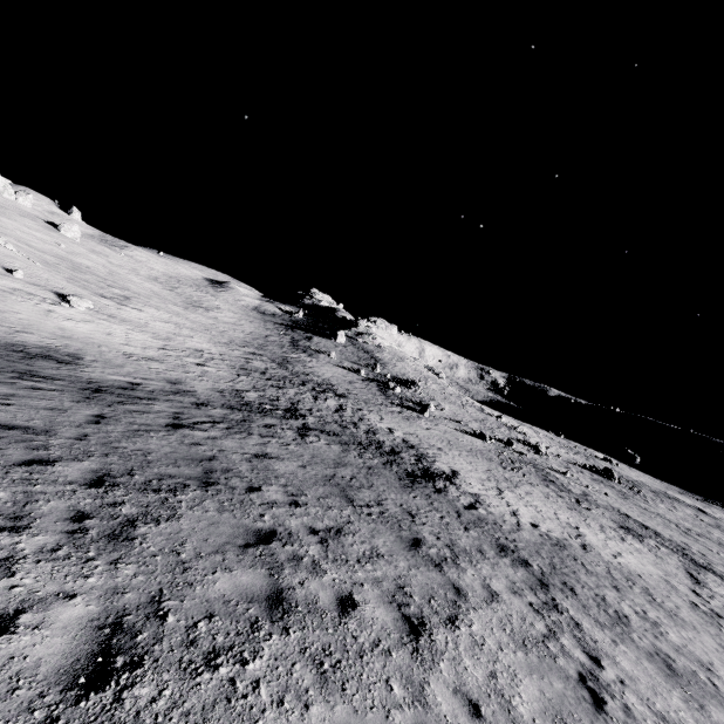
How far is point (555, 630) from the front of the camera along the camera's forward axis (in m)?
7.51

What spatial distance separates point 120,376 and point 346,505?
13317mm

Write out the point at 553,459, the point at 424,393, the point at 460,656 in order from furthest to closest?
1. the point at 424,393
2. the point at 553,459
3. the point at 460,656

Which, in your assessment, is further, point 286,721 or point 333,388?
point 333,388

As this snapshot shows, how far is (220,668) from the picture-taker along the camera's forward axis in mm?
3724

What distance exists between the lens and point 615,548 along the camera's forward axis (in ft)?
59.3

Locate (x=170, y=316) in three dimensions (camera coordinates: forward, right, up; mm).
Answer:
(45888, -23297, 5354)

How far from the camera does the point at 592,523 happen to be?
22.3m

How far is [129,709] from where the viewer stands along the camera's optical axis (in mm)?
3035

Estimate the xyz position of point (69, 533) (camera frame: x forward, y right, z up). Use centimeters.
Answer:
(497, -387, -229)

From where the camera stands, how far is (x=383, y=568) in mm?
7252

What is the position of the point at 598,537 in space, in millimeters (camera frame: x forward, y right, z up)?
(19195, 12222, -9116)

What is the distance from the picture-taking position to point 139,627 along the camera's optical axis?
3.88 meters

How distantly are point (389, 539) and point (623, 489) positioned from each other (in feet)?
174

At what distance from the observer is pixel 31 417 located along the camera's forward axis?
342 inches

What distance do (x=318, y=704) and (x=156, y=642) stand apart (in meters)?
1.74

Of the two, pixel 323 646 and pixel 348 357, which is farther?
pixel 348 357

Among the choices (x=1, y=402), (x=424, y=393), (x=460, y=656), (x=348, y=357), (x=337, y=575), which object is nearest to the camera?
(x=460, y=656)

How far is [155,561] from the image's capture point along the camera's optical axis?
503 cm

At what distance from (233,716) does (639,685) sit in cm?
748

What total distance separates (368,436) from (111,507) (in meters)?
19.3

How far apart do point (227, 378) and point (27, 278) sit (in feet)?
50.5

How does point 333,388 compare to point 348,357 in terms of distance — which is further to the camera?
point 348,357
